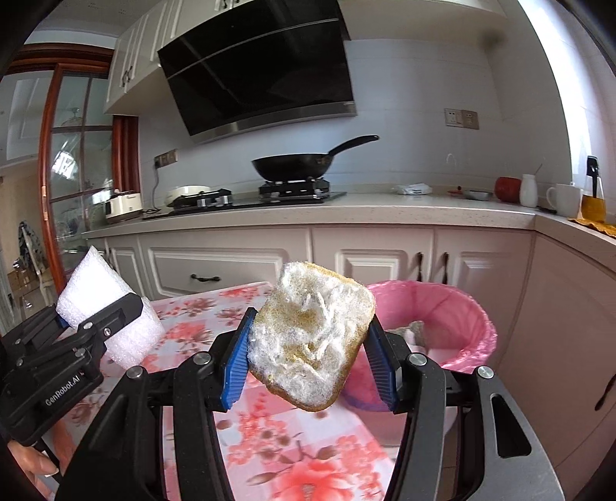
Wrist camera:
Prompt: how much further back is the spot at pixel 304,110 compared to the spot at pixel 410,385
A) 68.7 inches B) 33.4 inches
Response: B

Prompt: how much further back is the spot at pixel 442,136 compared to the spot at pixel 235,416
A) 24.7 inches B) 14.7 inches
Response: A

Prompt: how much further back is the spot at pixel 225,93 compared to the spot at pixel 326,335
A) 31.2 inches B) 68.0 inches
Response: A

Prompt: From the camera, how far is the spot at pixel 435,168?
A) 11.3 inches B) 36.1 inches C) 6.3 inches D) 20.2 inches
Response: B

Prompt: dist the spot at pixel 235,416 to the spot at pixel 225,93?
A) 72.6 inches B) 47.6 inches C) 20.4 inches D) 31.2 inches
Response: B

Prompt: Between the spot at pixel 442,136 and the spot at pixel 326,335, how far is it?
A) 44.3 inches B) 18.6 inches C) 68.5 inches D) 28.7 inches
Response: A

